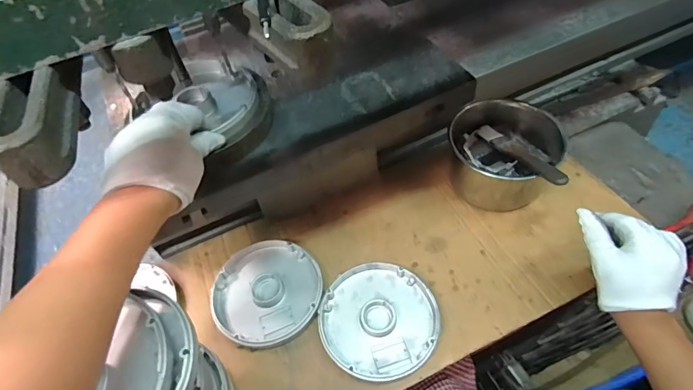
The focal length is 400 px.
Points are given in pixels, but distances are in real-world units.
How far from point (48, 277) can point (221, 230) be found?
346 millimetres

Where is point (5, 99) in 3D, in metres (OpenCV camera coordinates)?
(-0.168, -0.047, 0.199)

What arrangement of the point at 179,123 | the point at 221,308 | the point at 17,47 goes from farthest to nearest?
the point at 221,308 > the point at 179,123 > the point at 17,47

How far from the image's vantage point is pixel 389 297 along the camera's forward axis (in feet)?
1.677

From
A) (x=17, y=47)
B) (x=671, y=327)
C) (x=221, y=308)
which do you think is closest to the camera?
(x=17, y=47)

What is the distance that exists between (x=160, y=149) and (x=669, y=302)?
51.1 cm

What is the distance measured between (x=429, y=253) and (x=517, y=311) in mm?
127

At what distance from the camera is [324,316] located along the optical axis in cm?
50.0

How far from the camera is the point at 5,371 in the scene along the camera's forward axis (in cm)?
21.0

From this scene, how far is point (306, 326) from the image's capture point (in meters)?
0.495

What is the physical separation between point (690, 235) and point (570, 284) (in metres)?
0.138

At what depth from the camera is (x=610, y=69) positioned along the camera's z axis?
2.443 feet

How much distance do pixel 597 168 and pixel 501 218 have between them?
0.656ft

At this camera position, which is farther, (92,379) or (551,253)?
(551,253)

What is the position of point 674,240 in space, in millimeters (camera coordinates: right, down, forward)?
(339, 47, 418)

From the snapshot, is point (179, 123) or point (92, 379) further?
point (179, 123)

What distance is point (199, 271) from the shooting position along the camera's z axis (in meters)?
0.561

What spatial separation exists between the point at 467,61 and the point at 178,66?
15.79 inches

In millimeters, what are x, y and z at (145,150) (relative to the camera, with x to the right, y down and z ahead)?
(-171, -38, 344)

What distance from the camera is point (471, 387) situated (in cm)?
63.5

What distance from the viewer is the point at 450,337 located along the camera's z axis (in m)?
0.484

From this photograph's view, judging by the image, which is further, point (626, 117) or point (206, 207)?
point (626, 117)

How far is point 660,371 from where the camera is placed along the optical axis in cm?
39.5
